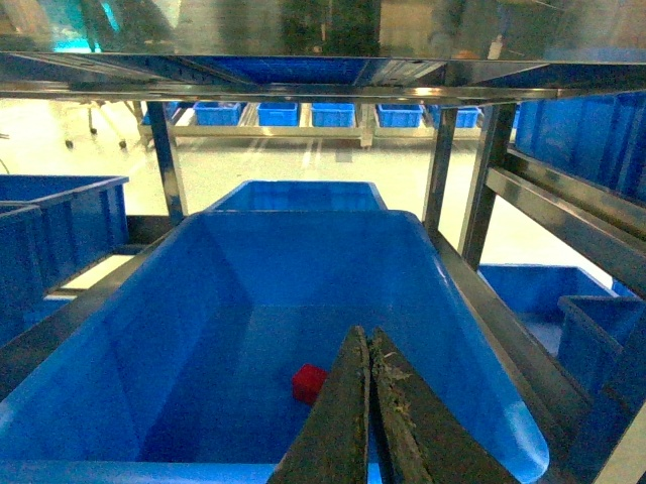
<question>Looking at this photo, what's the depth of the spot at pixel 185,345 (cm)?</question>
<answer>Close to 52.2 centimeters.</answer>
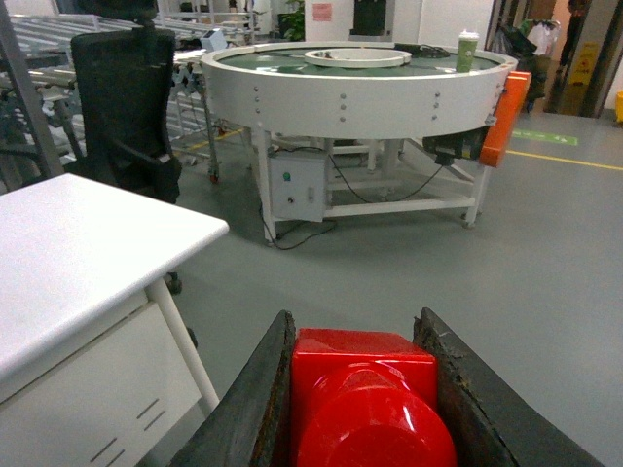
<question>Looking at this photo, what's the depth of the spot at pixel 23,435 (cm)?</question>
<answer>Close to 58.4 centimeters.</answer>
